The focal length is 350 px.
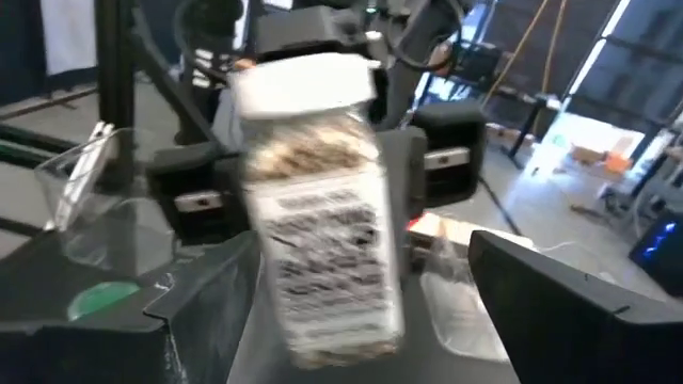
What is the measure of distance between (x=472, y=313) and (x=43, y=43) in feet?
9.067

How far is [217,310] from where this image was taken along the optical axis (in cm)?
7.6

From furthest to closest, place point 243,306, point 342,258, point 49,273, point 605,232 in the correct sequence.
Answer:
point 605,232 → point 49,273 → point 342,258 → point 243,306

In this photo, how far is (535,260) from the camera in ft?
0.268

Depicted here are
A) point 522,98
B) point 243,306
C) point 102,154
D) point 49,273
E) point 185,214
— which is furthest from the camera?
point 522,98

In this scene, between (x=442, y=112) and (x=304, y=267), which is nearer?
(x=304, y=267)

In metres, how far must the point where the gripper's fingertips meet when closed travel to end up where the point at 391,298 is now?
0.026

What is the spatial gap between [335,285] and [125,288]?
0.688 ft

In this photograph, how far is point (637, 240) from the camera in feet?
9.706

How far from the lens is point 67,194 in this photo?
0.406m

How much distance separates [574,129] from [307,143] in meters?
4.984

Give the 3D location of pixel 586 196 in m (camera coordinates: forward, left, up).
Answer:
(3.704, -2.658, -0.079)

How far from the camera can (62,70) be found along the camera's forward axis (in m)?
2.440

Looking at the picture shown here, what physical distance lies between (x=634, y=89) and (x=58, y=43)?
5.509 m

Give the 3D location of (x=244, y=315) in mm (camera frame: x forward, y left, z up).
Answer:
(93, 26, -34)

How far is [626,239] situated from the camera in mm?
3080

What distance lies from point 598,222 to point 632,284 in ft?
3.432

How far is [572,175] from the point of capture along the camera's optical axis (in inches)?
166.24

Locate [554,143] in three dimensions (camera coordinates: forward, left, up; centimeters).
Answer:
(423.1, -263.8, 56.5)

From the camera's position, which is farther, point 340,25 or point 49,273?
point 49,273

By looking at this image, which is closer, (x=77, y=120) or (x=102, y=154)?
(x=102, y=154)

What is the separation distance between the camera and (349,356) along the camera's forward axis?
12.9cm

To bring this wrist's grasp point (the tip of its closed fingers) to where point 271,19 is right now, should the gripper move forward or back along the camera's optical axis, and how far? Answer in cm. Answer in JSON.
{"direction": "forward", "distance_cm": 5.3}

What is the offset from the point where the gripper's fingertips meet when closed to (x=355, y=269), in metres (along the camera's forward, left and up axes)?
(0.009, 0.005, -0.009)

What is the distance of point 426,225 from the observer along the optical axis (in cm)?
62.4

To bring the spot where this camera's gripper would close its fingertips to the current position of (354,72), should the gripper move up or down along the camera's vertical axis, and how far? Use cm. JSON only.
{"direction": "up", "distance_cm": 5.5}
